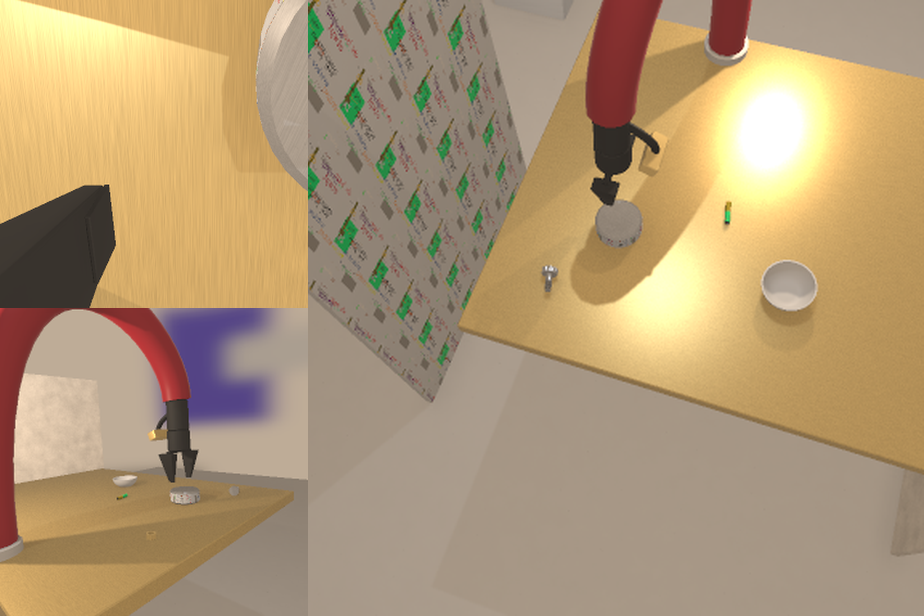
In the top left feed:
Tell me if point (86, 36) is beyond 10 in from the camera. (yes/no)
no
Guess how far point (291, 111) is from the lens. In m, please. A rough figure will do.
Roughly 0.15 m.
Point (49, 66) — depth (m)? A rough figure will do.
Its depth is about 0.20 m.
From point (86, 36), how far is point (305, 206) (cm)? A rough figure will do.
I get 10 cm.
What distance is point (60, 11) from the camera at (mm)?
188 mm or so.
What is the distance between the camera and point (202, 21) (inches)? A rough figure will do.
It's about 7 in away.
